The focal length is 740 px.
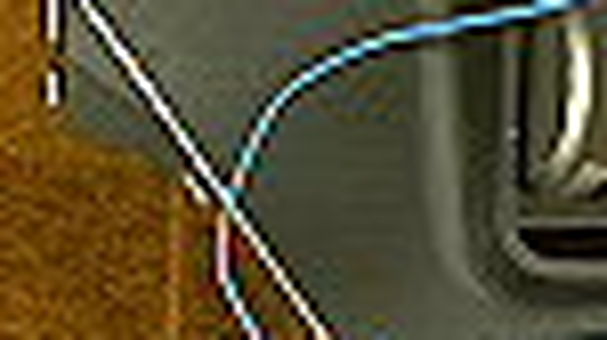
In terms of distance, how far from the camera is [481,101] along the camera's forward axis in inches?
15.71

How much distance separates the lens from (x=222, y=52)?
1.298 feet

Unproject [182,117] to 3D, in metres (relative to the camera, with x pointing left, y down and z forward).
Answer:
(0.060, -0.027, 0.396)

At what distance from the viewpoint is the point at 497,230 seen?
400 mm

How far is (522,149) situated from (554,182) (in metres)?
0.030

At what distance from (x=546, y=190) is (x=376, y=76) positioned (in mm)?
110

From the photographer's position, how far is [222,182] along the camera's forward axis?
39.8cm

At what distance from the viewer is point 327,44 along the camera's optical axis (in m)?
0.398

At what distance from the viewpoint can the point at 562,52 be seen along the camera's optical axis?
0.347 m

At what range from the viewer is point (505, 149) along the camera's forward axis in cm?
39.2

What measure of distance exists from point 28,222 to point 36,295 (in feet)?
0.219

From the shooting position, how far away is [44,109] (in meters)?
0.691

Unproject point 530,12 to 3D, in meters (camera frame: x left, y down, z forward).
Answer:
(-0.115, -0.080, 0.360)

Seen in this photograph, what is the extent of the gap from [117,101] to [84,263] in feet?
1.118

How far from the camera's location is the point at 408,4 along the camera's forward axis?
1.312 feet

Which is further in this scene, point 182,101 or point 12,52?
point 12,52

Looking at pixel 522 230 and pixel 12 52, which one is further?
pixel 12 52

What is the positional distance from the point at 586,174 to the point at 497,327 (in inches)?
4.84

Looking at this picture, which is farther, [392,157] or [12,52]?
[12,52]

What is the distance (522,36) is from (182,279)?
1.463 feet

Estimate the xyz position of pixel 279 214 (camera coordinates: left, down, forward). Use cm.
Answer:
(1.1, 2.4, 40.2)
